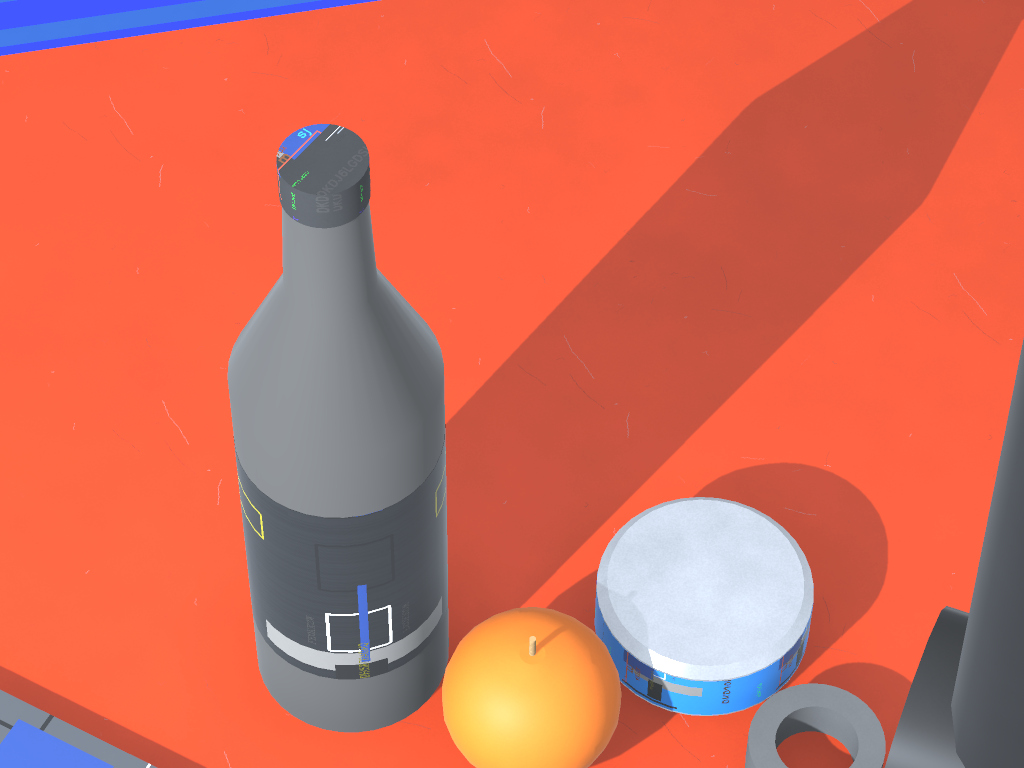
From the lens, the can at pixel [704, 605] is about 1.3 m away.
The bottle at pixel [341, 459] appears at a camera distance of 1.1 m.
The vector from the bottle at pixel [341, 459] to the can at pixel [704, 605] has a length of 0.2 m.
